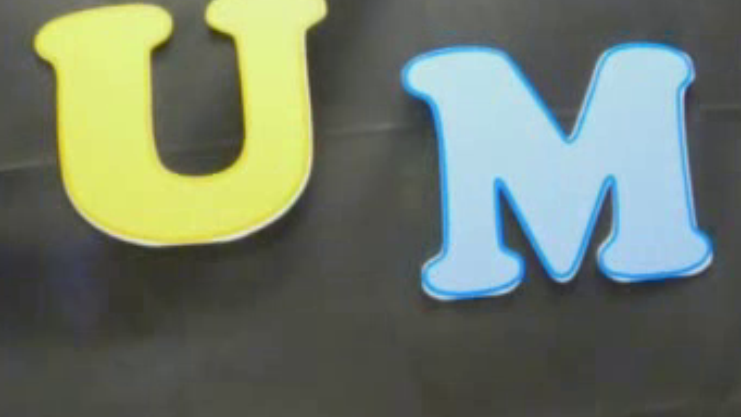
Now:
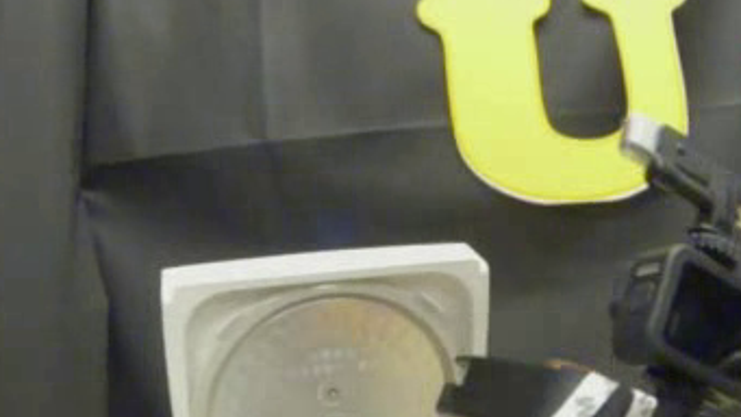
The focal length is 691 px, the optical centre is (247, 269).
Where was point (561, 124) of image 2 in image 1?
[172, 160]
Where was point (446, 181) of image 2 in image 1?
[54, 223]
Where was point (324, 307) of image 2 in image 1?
out of view
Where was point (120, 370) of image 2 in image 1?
out of view
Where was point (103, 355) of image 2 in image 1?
out of view
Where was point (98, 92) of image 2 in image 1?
out of view
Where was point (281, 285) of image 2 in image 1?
out of view
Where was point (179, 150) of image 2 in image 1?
out of view
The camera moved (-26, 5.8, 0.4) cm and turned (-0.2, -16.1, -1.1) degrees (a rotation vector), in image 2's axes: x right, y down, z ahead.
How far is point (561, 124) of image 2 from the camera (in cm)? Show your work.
Same point in image 1: (172, 160)
Lens distortion: too large to triangulate
Depth ≈ 80.3 cm
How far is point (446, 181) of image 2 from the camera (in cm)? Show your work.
Same point in image 1: (54, 223)
Lens distortion: too large to triangulate
Depth ≈ 86.4 cm
